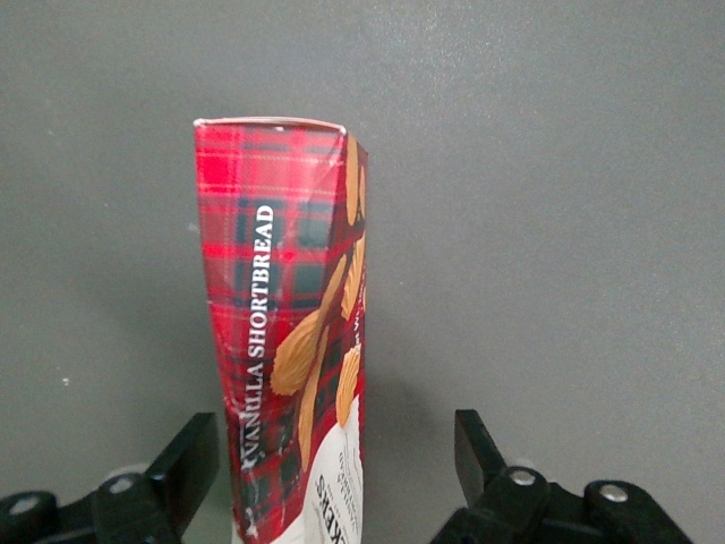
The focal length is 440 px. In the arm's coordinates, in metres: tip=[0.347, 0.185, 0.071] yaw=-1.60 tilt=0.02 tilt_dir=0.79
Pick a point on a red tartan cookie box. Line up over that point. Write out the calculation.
Red tartan cookie box: pixel (280, 180)
Going straight down, the gripper lands at: (337, 393)
Offset right in the picture: about -0.008 m
Offset up in the picture: about 0.085 m
Picture right, in the arm's axes = (cos(yaw), sin(yaw)) = (cos(-1.60), sin(-1.60)) = (-0.029, -1.000)
Picture up, in the arm's axes = (-sin(yaw), cos(yaw)) = (1.000, -0.029)
Move = offset right * picture right + offset up * picture up = -0.008 * (-0.029, -1.000) + 0.085 * (1.000, -0.029) = (0.085, 0.006) m
Target = tip + move = (0.347, 0.185) + (0.085, 0.006) = (0.432, 0.191) m
Length of the move = sqrt(0.085^2 + 0.006^2) = 0.085 m
Already lined up (within 0.02 m)? 0.085 >= 0.02, so no
